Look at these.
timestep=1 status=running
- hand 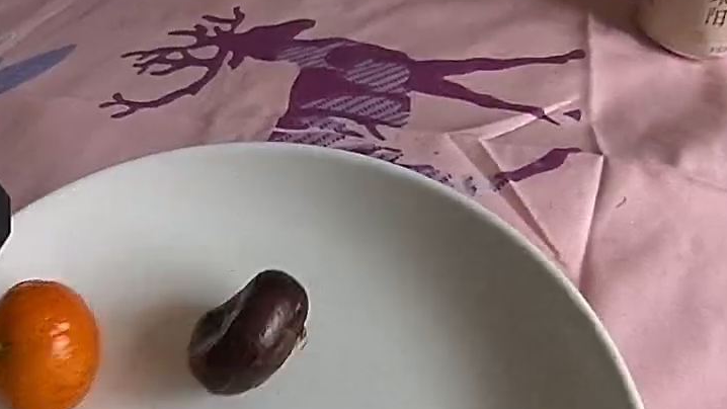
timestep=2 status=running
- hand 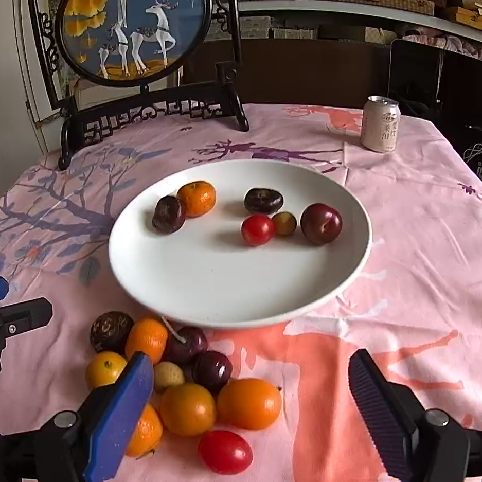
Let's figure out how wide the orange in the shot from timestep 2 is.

I'd say 1.5 in.

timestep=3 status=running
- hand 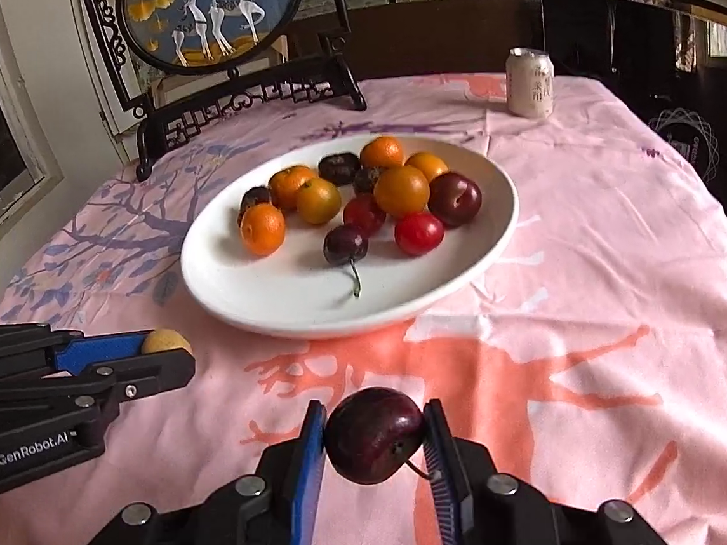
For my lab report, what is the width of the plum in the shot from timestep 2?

Best guess: 1.6 in.

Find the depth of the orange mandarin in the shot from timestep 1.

6.8 in or so.

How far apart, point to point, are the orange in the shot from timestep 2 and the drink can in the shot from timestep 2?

The distance is about 13.3 in.

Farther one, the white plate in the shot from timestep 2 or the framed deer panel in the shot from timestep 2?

That would be the framed deer panel.

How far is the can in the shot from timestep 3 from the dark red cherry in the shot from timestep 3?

That's roughly 19.0 in.

